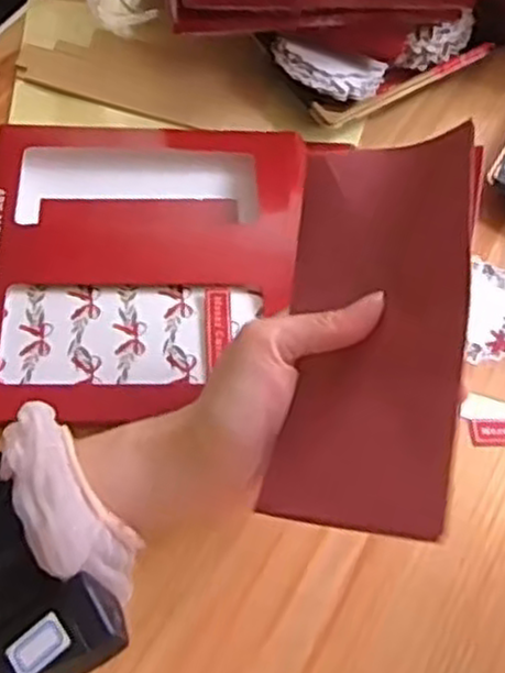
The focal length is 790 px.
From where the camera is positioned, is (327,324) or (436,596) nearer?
(327,324)

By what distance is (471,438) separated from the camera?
461mm

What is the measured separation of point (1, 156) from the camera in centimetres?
48.6

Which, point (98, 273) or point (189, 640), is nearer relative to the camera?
point (189, 640)

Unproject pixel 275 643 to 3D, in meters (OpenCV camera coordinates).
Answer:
(0.010, 0.146, 0.409)

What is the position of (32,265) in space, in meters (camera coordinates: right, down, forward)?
(-0.130, -0.043, 0.459)

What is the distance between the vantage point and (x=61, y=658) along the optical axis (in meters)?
0.34

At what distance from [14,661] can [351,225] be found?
0.24 meters

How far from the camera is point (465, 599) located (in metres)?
0.43

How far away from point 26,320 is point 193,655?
0.19 meters

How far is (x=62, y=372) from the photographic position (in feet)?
1.43

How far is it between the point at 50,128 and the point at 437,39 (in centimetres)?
27.5

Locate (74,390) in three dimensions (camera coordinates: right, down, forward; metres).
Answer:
(-0.098, 0.028, 0.436)

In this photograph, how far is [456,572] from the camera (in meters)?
0.43

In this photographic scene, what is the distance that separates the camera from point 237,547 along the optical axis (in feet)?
1.39

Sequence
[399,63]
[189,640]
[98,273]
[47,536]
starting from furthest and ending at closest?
[399,63] → [98,273] → [189,640] → [47,536]

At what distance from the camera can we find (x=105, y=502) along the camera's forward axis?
1.191 feet

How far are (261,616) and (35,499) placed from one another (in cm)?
13.3

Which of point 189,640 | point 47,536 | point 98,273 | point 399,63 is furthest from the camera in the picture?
point 399,63

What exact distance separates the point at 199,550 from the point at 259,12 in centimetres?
32.5

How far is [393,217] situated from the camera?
369 mm

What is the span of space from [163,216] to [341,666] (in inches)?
10.28
